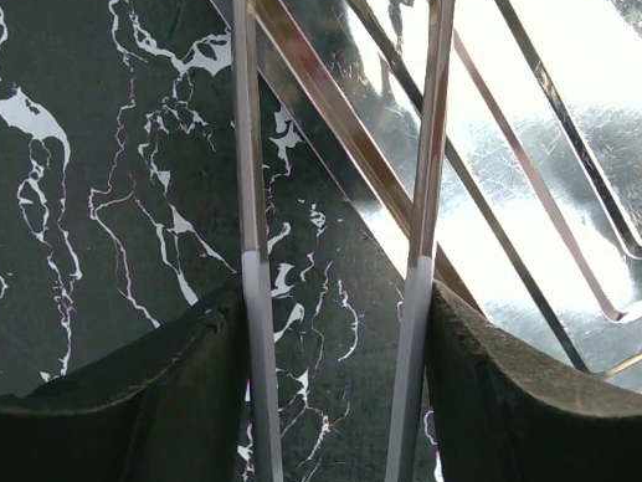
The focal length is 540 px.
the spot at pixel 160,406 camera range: 75 mm
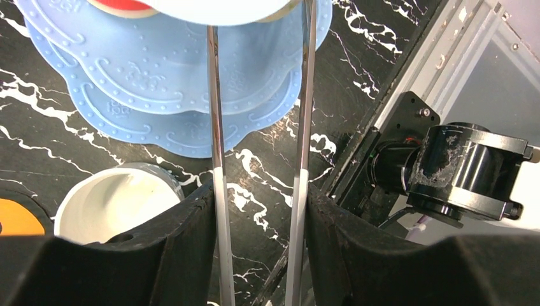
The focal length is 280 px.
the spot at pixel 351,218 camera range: 94 mm
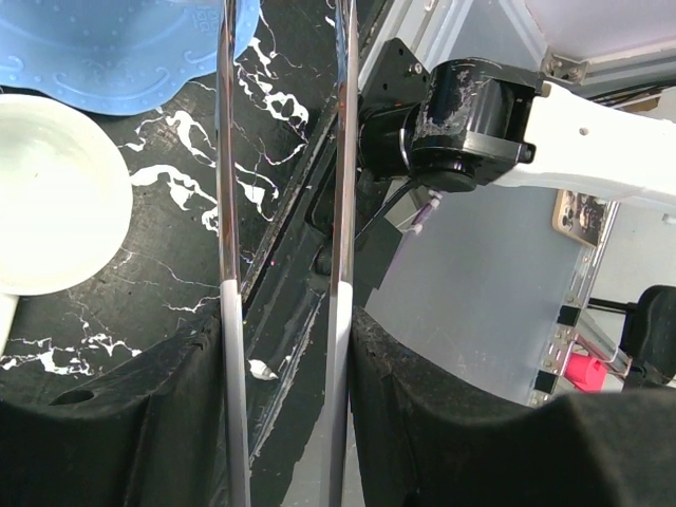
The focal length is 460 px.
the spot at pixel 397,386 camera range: 82 mm
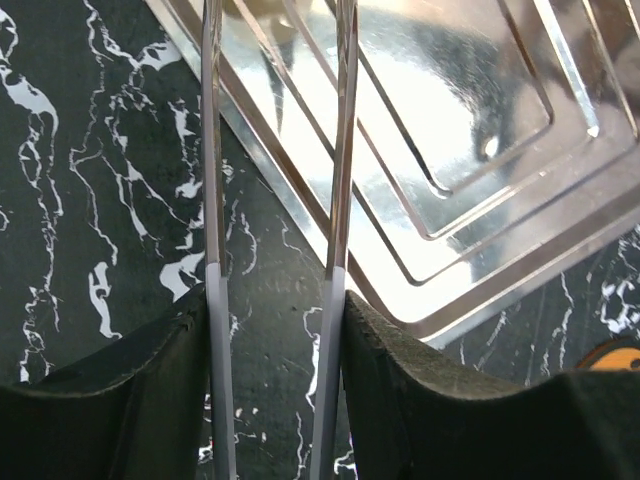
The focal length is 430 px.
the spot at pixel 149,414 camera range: 73 mm
